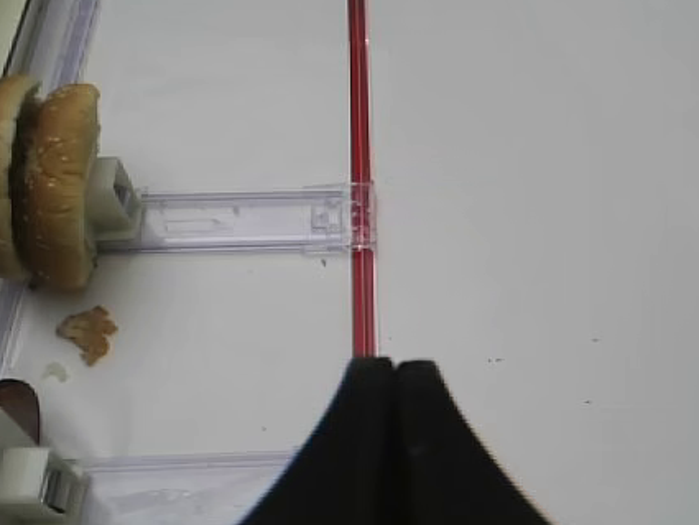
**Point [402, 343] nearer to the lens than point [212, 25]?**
Yes

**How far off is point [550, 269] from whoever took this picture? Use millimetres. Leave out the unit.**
337

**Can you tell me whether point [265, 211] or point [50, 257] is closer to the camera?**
point [50, 257]

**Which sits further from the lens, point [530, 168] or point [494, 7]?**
point [494, 7]

